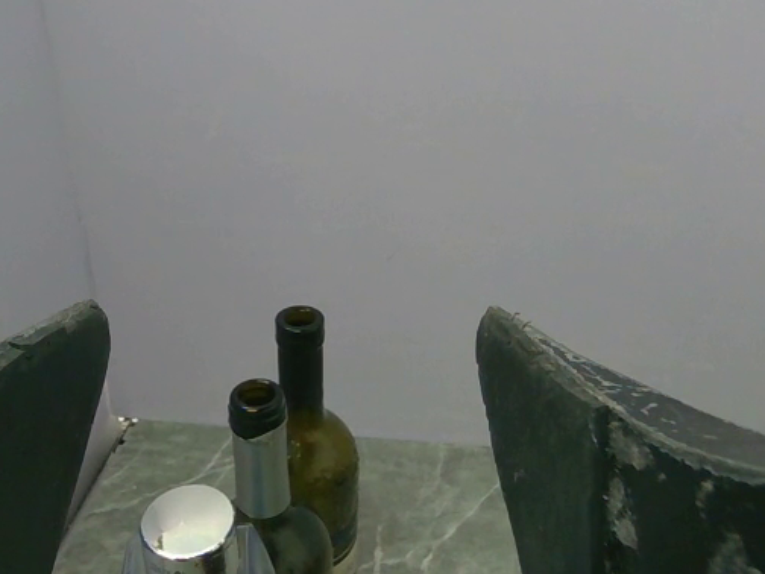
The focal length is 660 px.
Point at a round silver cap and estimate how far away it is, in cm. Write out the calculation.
Location: (187, 521)
Opposite edges: (144, 549), (234, 538)
Size in the image = √((234 − 144)² + (549 − 538)²) = 91 px
Physical size ≈ 3.0 cm
Depth = focal length × physical size / size in the image = 660 × 3.0 / 91 = 21.8 cm
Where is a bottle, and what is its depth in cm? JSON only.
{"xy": [289, 526], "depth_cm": 35.3}
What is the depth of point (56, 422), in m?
0.120
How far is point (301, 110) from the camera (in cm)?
59.4
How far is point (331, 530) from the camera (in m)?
0.419
